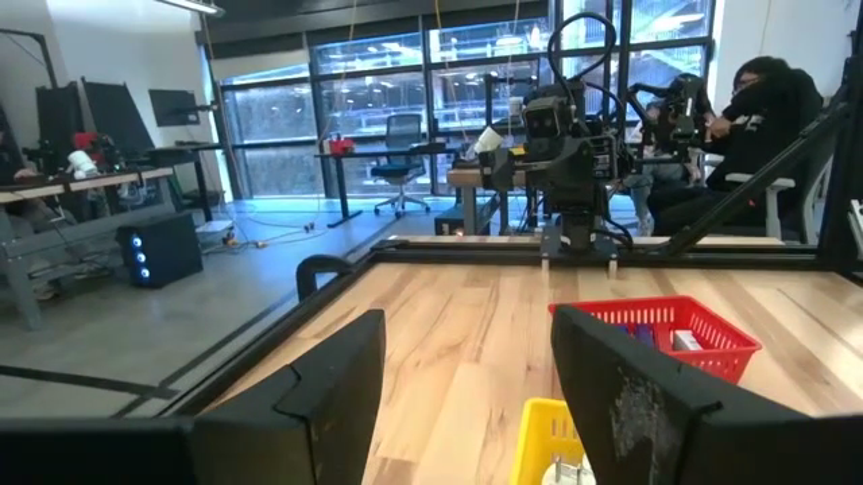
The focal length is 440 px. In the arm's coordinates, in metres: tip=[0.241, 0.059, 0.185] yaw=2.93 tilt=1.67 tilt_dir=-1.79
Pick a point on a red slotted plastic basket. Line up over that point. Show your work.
Red slotted plastic basket: pixel (672, 314)
Going straight down, the gripper lands: below the image
Gap right in the image ~ 0.230 m
Gap up in the image ~ 0.324 m
Image right, in the arm's axes = (cos(yaw), sin(yaw)) = (cos(2.93), sin(2.93)) = (-0.978, 0.210)
Image up, in the arm's axes = (-sin(yaw), cos(yaw)) = (-0.210, -0.978)
Move = gap right * image right + gap up * image up = 0.230 * (-0.978, 0.210) + 0.324 * (-0.210, -0.978) = (-0.293, -0.269) m
New position = tip + move = (0.241, 0.059) + (-0.293, -0.269) = (-0.052, -0.210) m
Length of the move = sqrt((-0.293)**2 + (-0.269)**2) = 0.398 m
Lined up before moving (within 0.02 m)? 0.398 >= 0.02, so no
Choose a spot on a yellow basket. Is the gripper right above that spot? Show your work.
Yellow basket: pixel (549, 439)
Going straight down, the gripper lands: below the image
Gap right in the image ~ 0.059 m
Gap up in the image ~ 0.153 m
Image right, in the arm's axes = (cos(yaw), sin(yaw)) = (cos(2.93), sin(2.93)) = (-0.978, 0.210)
Image up, in the arm's axes = (-sin(yaw), cos(yaw)) = (-0.210, -0.978)
Move = gap right * image right + gap up * image up = 0.059 * (-0.978, 0.210) + 0.153 * (-0.210, -0.978) = (-0.090, -0.137) m
New position = tip + move = (0.241, 0.059) + (-0.090, -0.137) = (0.151, -0.078) m
Length of the move = sqrt((-0.090)**2 + (-0.137)**2) = 0.164 m
Lined up (within 0.02 m)? 0.164 >= 0.02, so no
